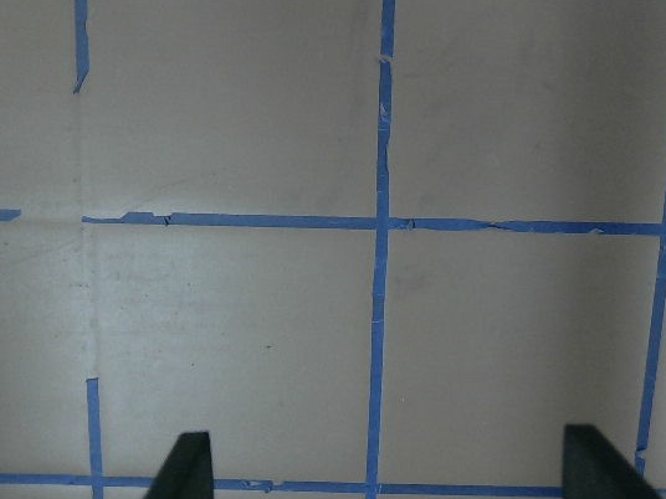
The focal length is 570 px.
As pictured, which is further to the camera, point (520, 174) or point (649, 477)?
point (649, 477)

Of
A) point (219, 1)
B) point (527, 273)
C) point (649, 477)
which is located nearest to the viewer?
point (219, 1)

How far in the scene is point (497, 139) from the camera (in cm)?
46.4

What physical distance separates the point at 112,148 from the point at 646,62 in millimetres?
438

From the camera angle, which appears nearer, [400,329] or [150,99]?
[150,99]

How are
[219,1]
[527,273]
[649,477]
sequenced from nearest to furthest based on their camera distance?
1. [219,1]
2. [527,273]
3. [649,477]

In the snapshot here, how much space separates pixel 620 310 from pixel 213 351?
35.2 cm

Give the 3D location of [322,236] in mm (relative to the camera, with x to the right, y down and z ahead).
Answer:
(-9, -11, 482)

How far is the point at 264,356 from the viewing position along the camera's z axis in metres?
0.502

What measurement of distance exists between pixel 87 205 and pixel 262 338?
7.23 inches

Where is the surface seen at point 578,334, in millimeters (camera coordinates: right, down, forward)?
(211, 73, 493)

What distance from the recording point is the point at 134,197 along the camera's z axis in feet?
1.572

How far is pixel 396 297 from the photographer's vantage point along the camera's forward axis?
0.490 metres

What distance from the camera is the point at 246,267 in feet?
1.601

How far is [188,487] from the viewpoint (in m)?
0.126

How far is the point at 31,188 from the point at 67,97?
8.1cm

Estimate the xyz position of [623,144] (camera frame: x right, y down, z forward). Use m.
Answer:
(0.238, -0.086, 0.463)

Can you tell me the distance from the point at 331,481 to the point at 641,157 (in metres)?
0.386

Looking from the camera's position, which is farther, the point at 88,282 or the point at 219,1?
the point at 88,282

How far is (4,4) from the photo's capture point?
45.3cm

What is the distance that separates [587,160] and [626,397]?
212 mm

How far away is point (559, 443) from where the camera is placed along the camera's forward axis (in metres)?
0.512

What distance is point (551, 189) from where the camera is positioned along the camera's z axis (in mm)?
471
